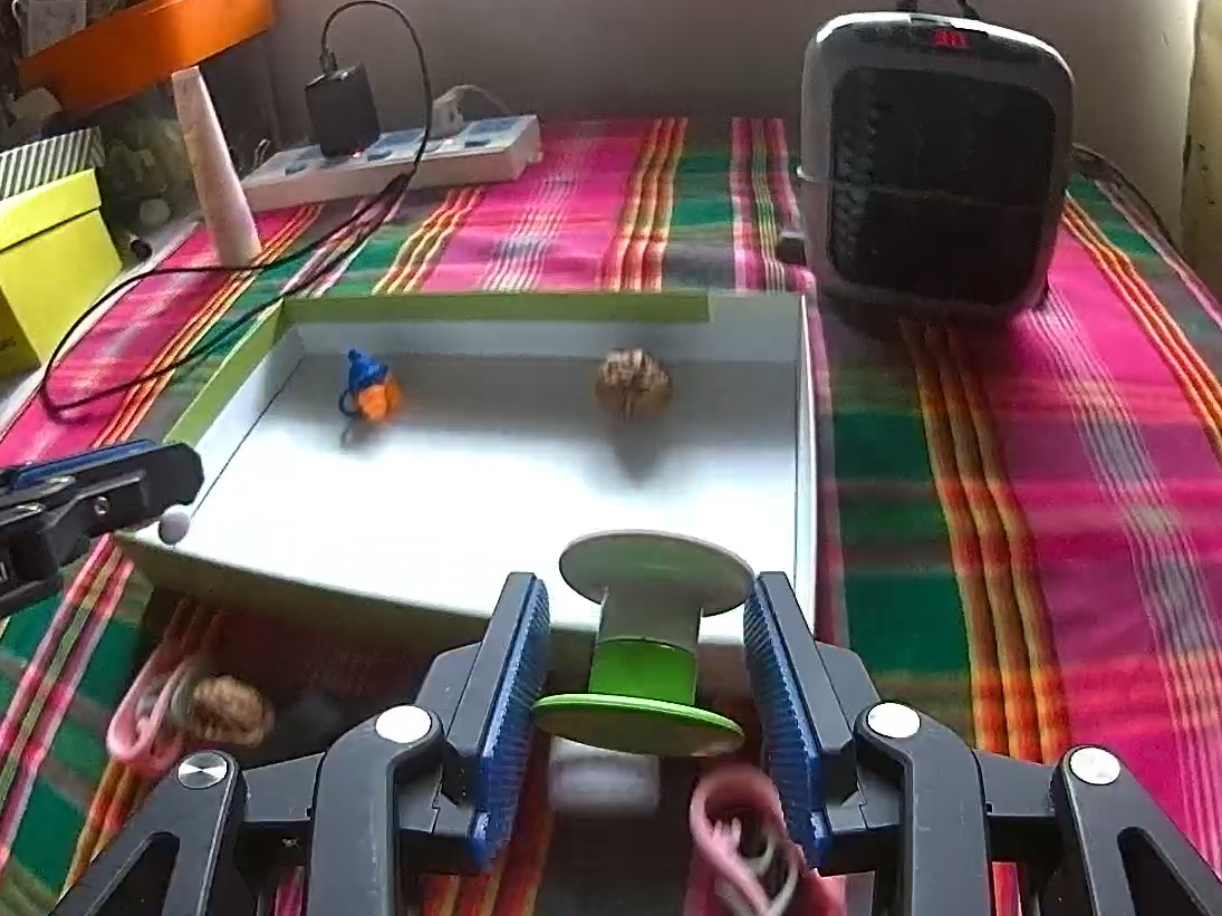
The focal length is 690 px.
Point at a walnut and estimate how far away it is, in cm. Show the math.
Pixel: (632, 385)
Edge pixels: (595, 383), (671, 383)
Span in pixels = 671 − 595 = 76 px
Actual span ≈ 2.8 cm
Depth = focal length × actual span ÷ span in pixels = 690 × 2.8 ÷ 76 = 25.4 cm
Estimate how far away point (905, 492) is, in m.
0.224
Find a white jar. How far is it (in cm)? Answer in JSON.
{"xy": [604, 781], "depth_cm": 14.2}
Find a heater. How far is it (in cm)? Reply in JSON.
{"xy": [940, 167], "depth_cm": 24.4}
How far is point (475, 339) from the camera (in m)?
0.292
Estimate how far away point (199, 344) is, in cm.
34.4
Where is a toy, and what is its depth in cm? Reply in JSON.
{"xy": [368, 391], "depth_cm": 26.7}
